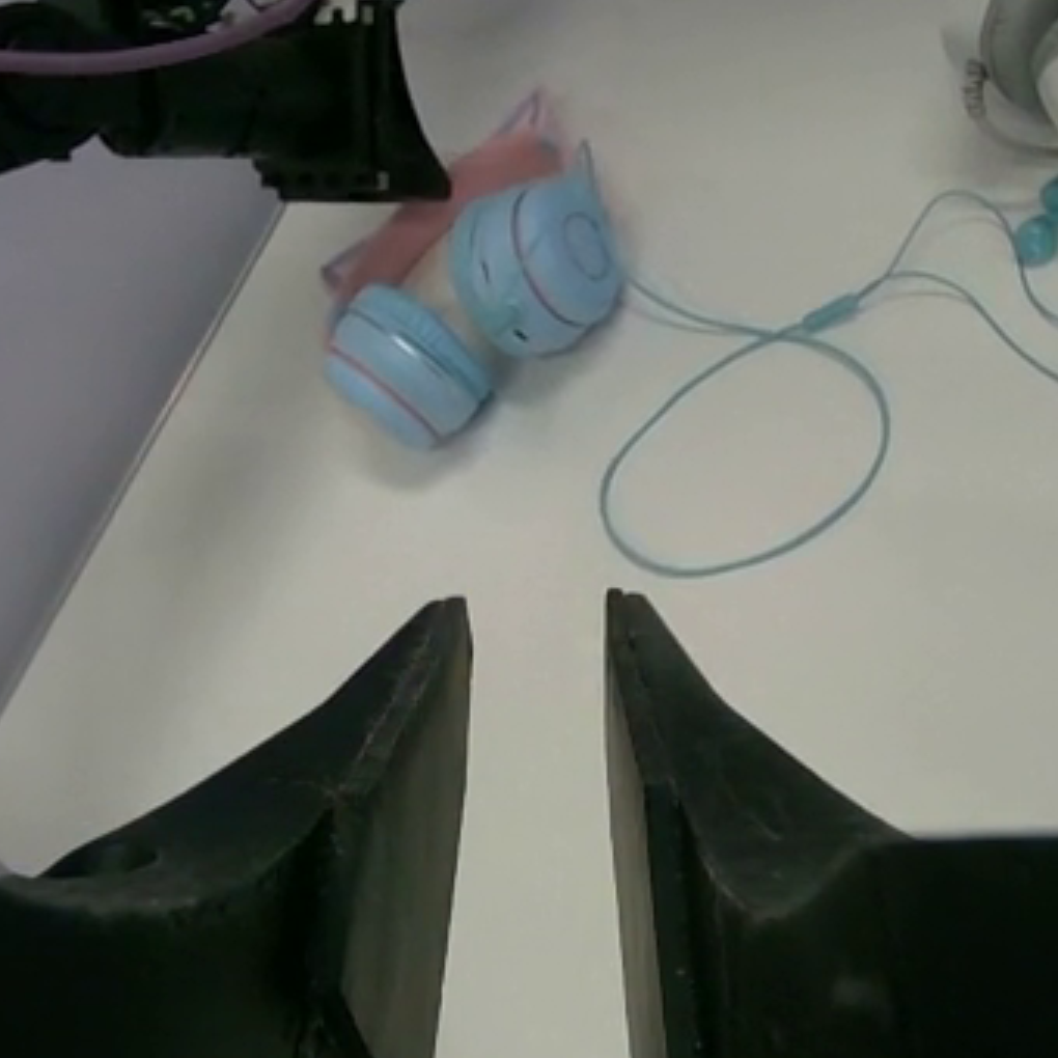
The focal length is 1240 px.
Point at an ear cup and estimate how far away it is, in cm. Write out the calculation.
Position in the image: (402, 365)
Endpoints: (340, 316), (468, 419)
Size in the image = √((468 − 340)² + (419 − 316)²) = 164 px
Actual size ≈ 7.9 cm
Distance = focal length × actual size / size in the image = 1240 × 7.9 / 164 = 59.7 cm
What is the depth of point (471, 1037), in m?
0.45
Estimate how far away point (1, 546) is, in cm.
78.3
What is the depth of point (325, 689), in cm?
58.5
